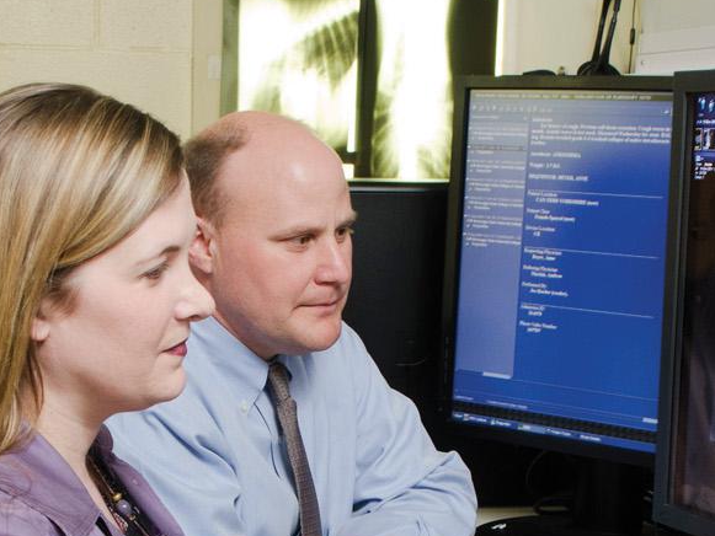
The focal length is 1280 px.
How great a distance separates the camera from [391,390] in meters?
1.83

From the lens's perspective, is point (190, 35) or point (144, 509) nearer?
point (144, 509)

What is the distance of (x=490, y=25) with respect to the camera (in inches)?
92.3

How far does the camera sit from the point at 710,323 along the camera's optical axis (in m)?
1.37

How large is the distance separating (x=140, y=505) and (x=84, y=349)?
243 mm

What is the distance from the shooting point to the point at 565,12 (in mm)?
2217

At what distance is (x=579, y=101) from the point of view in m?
1.65

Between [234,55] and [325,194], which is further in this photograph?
[234,55]

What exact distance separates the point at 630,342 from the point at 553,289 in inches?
5.3

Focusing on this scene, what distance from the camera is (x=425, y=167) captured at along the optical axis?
246cm

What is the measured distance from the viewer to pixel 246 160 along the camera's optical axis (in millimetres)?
1612

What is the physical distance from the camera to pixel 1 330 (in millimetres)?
975

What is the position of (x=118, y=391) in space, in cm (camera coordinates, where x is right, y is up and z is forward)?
(-19, -10, 103)

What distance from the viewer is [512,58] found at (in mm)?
2318

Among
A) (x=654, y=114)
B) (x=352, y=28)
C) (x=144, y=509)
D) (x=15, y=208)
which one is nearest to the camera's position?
(x=15, y=208)

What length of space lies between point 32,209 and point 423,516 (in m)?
0.80

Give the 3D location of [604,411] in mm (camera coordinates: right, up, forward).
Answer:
(316, -183, 1623)

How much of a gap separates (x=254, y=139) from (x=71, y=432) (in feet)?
2.14

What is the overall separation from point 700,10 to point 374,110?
83 centimetres

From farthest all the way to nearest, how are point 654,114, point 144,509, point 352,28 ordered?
point 352,28 → point 654,114 → point 144,509

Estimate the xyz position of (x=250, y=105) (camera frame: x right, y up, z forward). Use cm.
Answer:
(-23, 36, 285)

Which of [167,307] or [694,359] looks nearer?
[167,307]

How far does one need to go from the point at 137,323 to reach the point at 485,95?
877 mm
